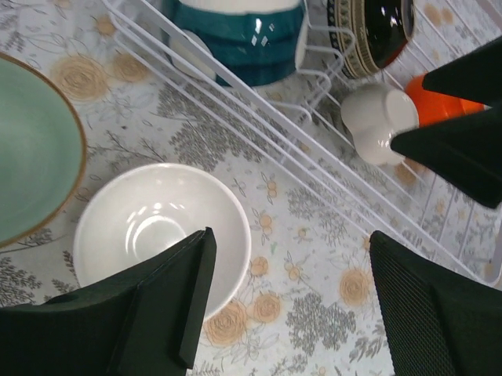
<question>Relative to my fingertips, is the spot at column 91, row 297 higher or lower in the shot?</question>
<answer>In the shot, the spot at column 91, row 297 appears lower than the fingertips.</answer>
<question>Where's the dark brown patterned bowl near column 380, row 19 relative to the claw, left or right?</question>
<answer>It's right for the dark brown patterned bowl near column 380, row 19.</answer>
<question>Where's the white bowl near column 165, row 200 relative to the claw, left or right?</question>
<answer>It's left for the white bowl near column 165, row 200.</answer>
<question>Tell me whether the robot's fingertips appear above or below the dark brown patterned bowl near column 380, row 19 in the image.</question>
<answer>The robot's fingertips appear below the dark brown patterned bowl near column 380, row 19 in the image.</answer>
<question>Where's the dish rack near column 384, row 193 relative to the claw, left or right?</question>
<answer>It's right for the dish rack near column 384, row 193.</answer>
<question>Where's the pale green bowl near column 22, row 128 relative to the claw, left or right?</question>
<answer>It's left for the pale green bowl near column 22, row 128.</answer>
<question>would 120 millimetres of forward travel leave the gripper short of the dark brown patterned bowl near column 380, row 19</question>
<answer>Yep.</answer>
